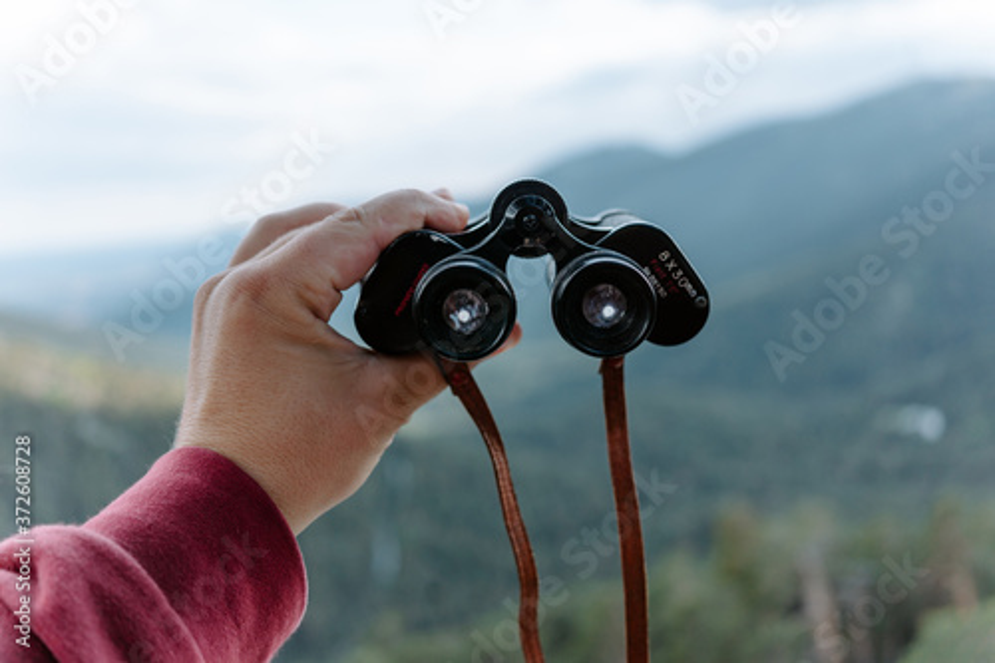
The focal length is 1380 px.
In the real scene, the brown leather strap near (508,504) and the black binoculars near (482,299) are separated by 10 cm, point to point.
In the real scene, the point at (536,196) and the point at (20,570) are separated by 32 cm, point to point.
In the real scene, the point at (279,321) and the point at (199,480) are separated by 9 cm, point to point.
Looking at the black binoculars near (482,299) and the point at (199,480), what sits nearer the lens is the point at (199,480).
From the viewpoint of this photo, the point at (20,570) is 50 cm away.
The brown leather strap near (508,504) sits 64 cm from the camera.
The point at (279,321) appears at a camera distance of 61 cm.
